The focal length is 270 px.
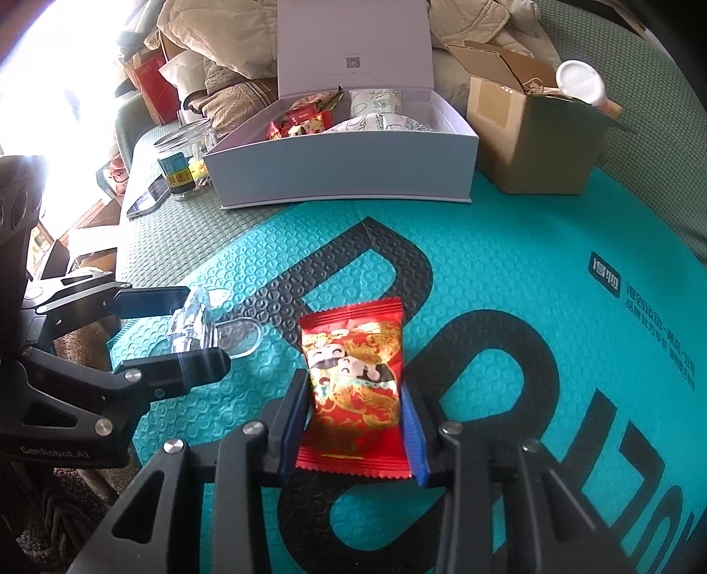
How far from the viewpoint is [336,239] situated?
7.29 inches

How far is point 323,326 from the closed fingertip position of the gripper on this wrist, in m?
0.030

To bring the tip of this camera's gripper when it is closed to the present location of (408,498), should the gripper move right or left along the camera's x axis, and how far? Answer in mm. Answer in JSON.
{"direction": "right", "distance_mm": 24}

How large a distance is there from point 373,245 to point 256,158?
0.381 ft

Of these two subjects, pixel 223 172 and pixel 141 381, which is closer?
pixel 141 381

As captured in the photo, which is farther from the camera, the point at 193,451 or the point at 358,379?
the point at 358,379

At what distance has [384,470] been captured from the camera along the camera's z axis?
0.094 meters

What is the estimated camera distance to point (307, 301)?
0.158 metres

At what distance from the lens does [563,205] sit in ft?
0.665

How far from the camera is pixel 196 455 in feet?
0.217

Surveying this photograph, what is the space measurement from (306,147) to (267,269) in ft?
0.312

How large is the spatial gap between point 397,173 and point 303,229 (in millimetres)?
83

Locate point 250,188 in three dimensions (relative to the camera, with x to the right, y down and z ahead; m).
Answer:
(-0.085, -0.100, 0.206)

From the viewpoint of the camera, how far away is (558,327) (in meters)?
0.132

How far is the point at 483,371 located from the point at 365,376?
2.54 inches

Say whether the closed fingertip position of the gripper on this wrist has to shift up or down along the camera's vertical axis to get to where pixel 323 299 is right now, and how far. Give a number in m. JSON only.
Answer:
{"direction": "up", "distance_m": 0.040}

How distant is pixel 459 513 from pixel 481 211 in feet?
0.694

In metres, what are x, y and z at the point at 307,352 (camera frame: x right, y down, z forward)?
(-0.020, 0.022, 0.124)

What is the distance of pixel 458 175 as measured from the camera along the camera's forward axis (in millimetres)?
179

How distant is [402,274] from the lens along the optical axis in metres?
0.164

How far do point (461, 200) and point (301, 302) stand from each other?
0.150m

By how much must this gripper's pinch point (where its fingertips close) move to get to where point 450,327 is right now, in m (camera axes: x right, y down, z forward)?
(0.053, -0.024, 0.012)

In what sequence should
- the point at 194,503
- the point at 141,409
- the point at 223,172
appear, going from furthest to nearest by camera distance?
the point at 223,172 > the point at 141,409 > the point at 194,503

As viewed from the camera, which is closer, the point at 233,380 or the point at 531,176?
the point at 233,380

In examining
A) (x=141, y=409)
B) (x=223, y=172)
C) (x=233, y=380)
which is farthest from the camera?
(x=223, y=172)

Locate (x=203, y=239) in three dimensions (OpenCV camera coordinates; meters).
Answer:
(-0.129, -0.057, 0.209)

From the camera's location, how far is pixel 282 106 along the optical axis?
0.309 m
